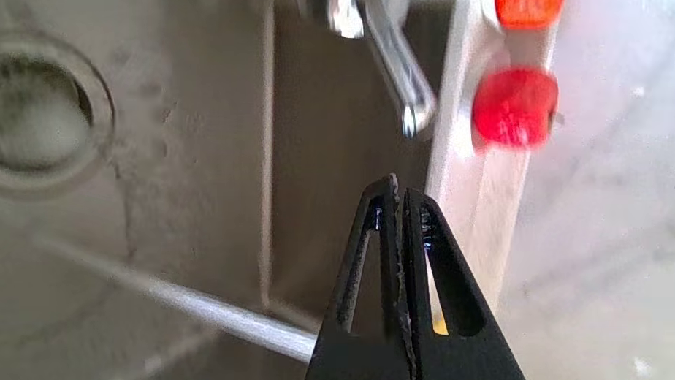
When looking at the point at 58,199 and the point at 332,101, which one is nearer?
the point at 58,199

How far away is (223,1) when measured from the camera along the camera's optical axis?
452mm

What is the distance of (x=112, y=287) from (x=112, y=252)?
32mm

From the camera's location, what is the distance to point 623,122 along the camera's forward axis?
1.505ft

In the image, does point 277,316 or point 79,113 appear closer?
point 79,113

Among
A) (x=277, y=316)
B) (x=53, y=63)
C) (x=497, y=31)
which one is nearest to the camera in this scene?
(x=53, y=63)

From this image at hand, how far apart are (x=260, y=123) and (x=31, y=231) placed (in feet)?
0.815

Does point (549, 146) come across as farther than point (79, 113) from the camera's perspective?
Yes

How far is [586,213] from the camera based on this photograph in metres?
0.495

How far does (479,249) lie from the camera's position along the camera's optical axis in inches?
22.01

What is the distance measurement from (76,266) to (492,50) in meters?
0.409

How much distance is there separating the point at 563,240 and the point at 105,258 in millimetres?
459

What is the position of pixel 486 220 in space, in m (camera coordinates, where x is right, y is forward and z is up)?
(0.174, 0.547, -0.036)

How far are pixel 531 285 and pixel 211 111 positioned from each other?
404mm

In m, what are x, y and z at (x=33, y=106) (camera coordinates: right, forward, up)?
(-0.208, 0.332, 0.057)

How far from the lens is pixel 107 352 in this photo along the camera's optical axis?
421mm

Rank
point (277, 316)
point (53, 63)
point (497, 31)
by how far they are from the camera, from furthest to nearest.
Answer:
1. point (277, 316)
2. point (497, 31)
3. point (53, 63)

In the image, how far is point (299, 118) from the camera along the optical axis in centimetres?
51.7

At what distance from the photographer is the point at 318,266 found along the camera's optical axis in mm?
550

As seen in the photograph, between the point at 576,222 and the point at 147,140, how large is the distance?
43.6cm

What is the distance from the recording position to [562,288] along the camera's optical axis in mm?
525

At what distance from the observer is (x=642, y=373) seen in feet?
1.626

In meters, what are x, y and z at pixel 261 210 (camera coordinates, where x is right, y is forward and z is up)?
(-0.088, 0.558, -0.024)
